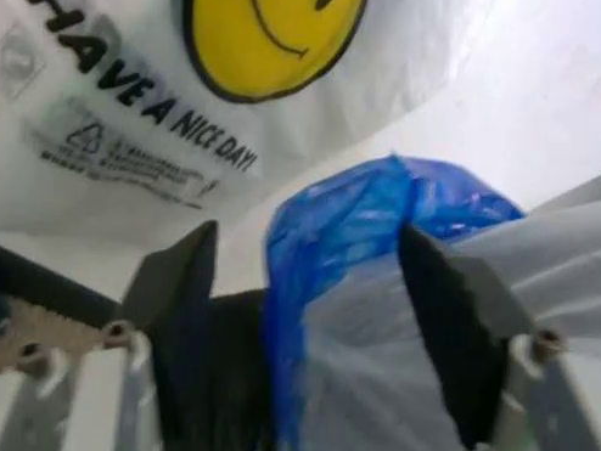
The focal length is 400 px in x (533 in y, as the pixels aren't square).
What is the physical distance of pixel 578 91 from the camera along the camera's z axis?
44.9 centimetres

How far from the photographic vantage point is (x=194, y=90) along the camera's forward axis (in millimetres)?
223

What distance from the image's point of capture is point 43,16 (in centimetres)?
16.1

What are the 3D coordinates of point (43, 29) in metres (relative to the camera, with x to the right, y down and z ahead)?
(-0.109, -0.062, 0.162)

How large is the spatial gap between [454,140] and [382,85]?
16.2 centimetres

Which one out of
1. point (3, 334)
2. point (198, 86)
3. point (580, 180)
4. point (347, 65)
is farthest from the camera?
point (580, 180)

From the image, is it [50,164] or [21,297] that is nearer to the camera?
[50,164]

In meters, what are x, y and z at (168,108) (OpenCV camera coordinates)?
(-0.074, -0.048, 0.218)

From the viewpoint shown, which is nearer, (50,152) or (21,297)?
(50,152)

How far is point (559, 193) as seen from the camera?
609mm

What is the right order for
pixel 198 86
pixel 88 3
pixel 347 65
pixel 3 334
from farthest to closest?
pixel 3 334 > pixel 347 65 > pixel 198 86 > pixel 88 3

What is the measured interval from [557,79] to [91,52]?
0.440 meters

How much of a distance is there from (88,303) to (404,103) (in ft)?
1.312

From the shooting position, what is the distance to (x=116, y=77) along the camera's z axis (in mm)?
181

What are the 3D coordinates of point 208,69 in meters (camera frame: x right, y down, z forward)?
(-0.051, -0.065, 0.220)

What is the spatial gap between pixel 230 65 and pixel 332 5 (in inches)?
2.81

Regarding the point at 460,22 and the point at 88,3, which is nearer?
the point at 88,3

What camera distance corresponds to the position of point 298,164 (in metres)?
0.371

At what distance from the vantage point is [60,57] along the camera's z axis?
167mm

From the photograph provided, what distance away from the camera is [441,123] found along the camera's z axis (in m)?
0.423

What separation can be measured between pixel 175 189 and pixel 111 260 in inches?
7.69

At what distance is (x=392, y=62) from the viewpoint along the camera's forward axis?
0.313 meters

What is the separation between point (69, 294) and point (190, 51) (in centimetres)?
34.9
